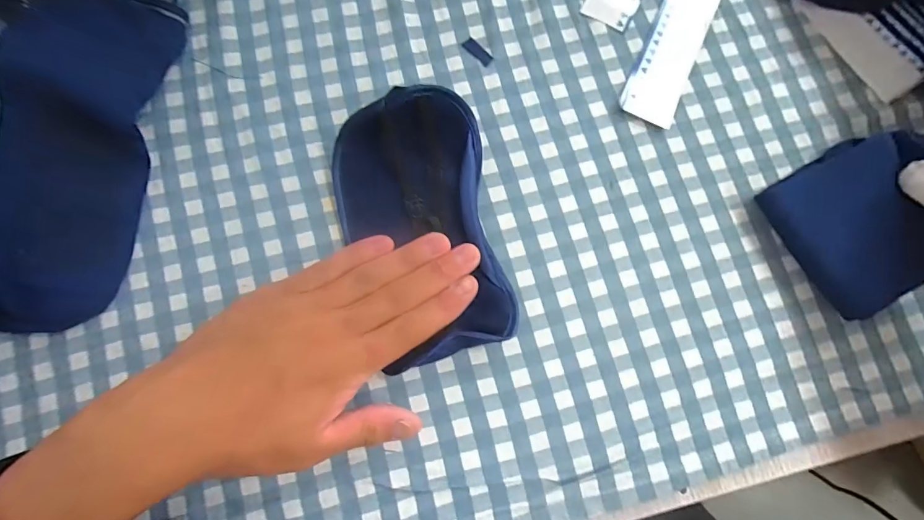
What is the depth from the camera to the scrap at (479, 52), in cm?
28.1
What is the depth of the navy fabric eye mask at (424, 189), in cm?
24.7
